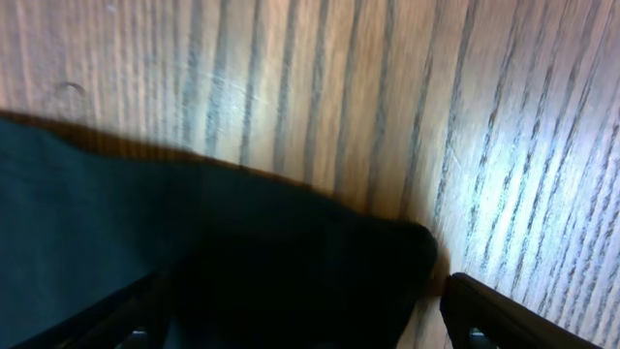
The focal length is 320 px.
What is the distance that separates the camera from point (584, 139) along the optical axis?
0.086m

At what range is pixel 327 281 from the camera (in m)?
0.099

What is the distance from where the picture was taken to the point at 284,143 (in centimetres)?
9.4

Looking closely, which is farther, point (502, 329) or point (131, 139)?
point (131, 139)

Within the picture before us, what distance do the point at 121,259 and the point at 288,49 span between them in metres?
0.087

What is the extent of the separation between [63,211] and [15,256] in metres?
0.027

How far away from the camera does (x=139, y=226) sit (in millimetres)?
101

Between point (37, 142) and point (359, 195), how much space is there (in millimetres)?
103

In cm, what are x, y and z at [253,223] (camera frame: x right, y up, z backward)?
(-1.7, -1.6, -9.7)

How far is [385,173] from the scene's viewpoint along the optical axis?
0.305 ft

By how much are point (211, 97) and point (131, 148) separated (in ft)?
0.103

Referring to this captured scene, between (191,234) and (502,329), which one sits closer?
(502,329)

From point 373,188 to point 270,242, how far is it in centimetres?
3.6

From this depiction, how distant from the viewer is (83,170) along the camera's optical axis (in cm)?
9.9

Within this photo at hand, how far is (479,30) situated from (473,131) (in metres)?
0.027

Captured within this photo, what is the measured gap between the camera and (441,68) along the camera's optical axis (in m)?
0.085

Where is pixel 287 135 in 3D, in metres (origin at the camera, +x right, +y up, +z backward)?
(-0.006, 0.011, -0.093)

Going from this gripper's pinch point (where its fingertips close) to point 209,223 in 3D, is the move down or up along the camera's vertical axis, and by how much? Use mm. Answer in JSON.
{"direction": "up", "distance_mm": 19}

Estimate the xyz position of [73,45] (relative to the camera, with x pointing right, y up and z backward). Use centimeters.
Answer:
(-7.0, 3.8, -9.3)

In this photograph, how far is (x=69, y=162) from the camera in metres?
0.099

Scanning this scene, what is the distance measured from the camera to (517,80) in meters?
0.084

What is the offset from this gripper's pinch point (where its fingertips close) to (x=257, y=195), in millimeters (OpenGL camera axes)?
(-15, 28, -1)

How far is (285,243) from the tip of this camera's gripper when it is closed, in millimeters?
15

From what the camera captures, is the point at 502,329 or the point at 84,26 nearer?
the point at 502,329

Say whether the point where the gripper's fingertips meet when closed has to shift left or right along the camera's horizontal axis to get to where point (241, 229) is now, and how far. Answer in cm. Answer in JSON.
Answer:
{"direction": "left", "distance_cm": 2.0}
